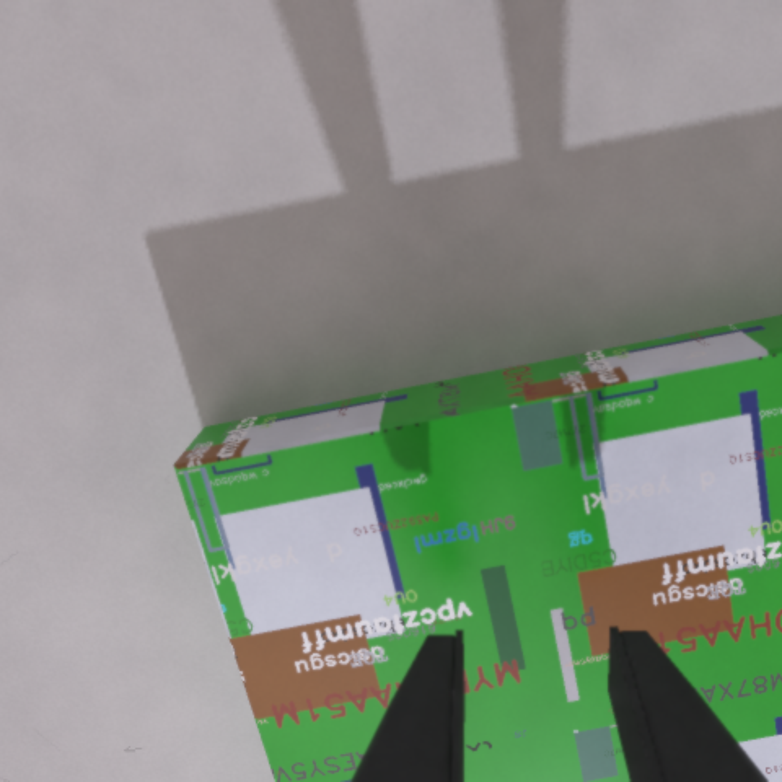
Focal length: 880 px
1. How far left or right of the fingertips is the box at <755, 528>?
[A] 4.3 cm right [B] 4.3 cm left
A
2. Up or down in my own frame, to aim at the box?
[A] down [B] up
B
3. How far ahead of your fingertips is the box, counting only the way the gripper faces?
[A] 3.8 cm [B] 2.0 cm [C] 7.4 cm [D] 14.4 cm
B
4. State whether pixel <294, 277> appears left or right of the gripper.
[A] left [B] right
A
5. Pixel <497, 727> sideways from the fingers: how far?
0.6 cm left
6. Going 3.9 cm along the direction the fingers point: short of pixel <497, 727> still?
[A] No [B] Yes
A
